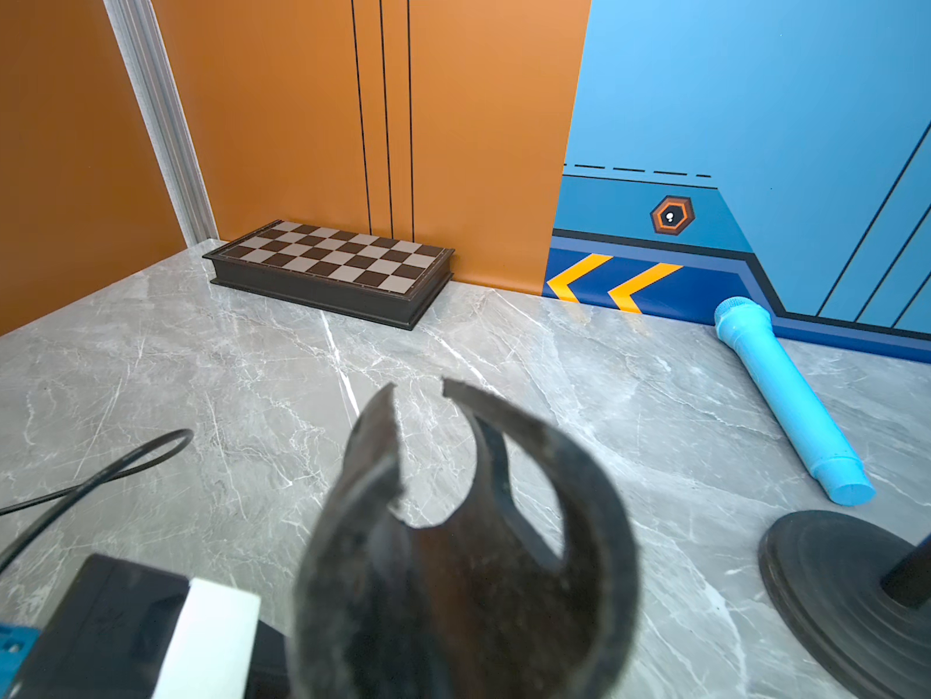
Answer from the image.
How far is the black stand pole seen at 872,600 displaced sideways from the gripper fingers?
24.5 cm right.
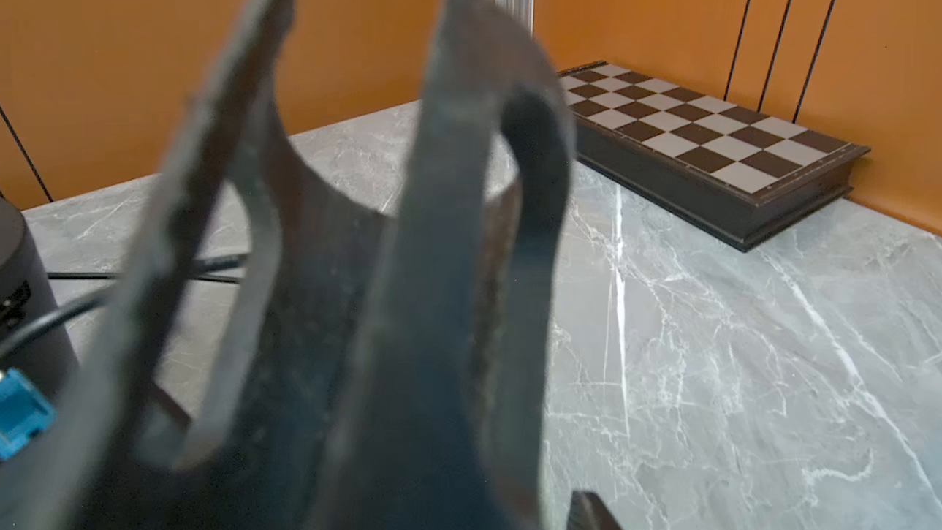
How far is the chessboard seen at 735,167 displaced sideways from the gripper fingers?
21.7 cm right.
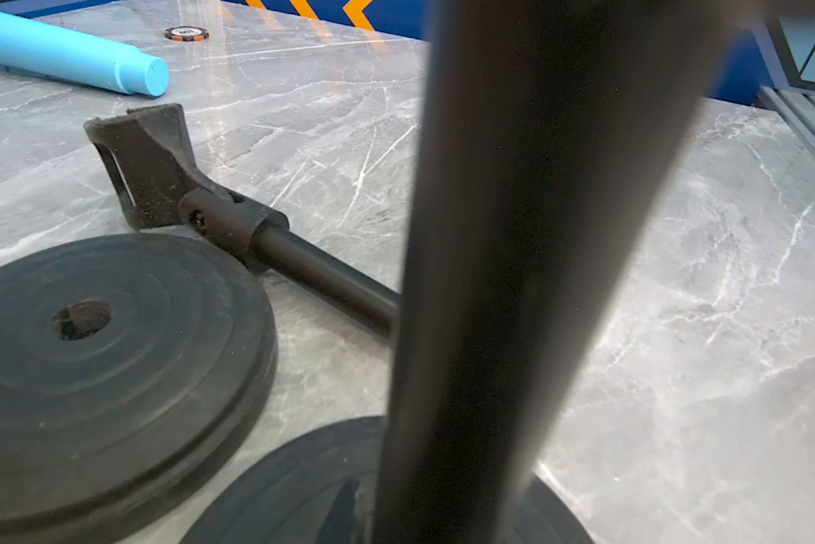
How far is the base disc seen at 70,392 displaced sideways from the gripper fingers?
9.3 cm left.
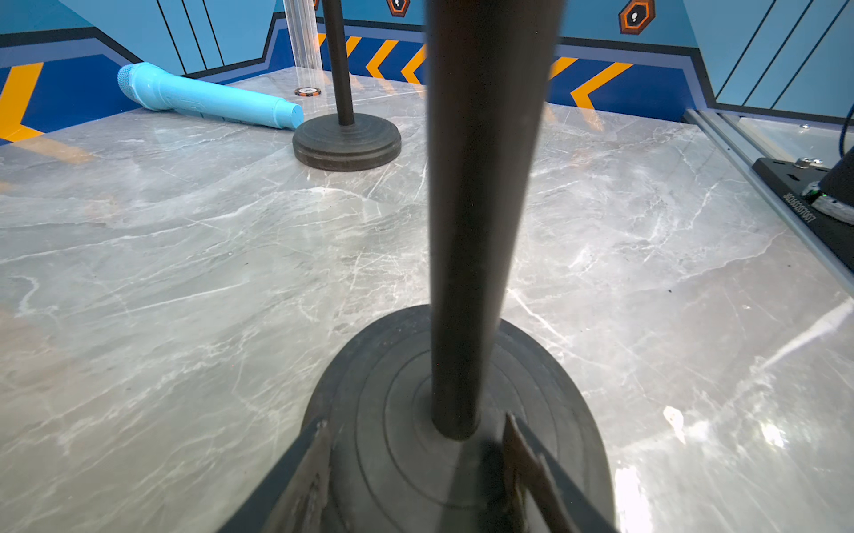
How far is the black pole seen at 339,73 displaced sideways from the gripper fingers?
7.3 cm left.
